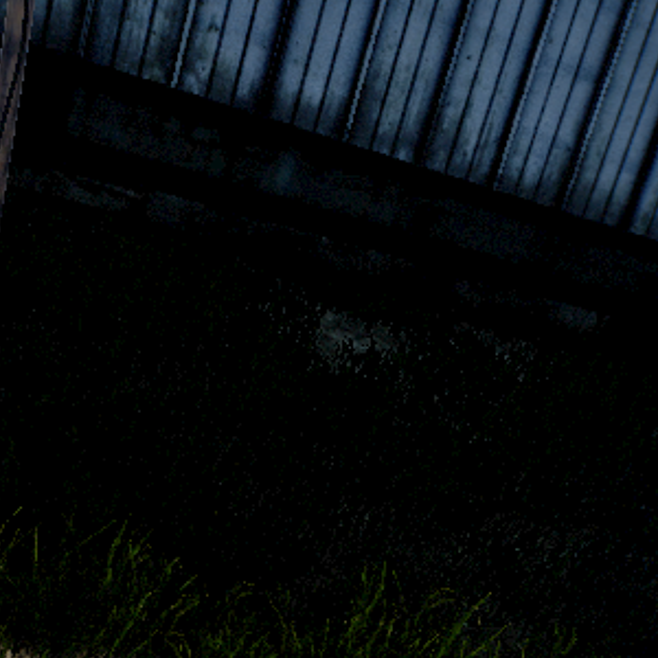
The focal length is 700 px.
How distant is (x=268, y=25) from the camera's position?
442 inches

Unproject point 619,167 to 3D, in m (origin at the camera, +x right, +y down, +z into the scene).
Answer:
(5.22, -2.90, 13.64)

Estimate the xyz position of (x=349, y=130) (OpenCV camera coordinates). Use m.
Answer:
(0.27, -3.26, 11.95)

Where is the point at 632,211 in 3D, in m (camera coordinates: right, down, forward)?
(5.52, -2.12, 13.78)

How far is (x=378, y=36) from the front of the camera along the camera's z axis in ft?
38.7

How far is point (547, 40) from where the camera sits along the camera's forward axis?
12.7 meters

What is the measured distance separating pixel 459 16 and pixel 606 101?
320 cm

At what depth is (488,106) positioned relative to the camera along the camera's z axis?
1262 cm

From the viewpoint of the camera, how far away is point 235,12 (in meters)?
11.0

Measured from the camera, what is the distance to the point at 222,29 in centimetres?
1102

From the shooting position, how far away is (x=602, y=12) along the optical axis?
12.9 meters

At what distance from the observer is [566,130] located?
1316cm

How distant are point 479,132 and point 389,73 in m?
1.93

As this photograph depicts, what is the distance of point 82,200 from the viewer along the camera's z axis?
10.9 meters
